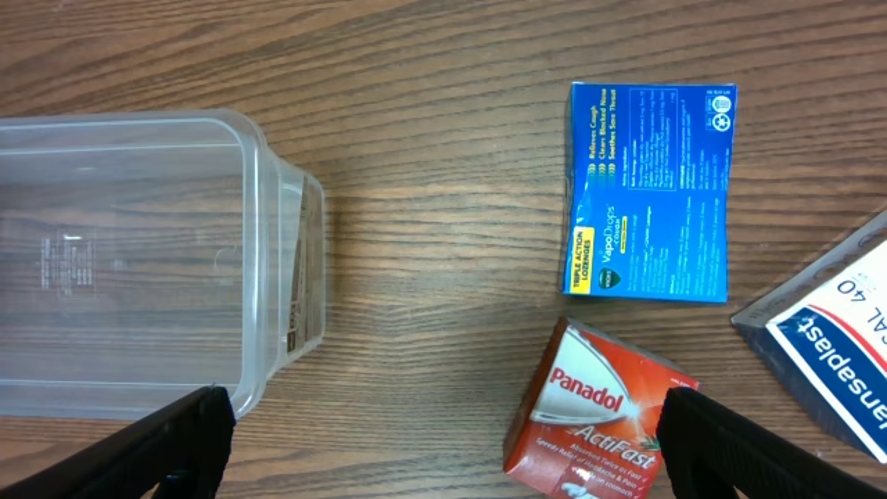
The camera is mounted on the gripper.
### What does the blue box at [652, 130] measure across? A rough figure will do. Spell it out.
eight centimetres

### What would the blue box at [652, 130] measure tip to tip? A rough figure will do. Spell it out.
eleven centimetres

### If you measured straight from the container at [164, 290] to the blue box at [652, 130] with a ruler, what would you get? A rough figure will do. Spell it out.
thirty-two centimetres

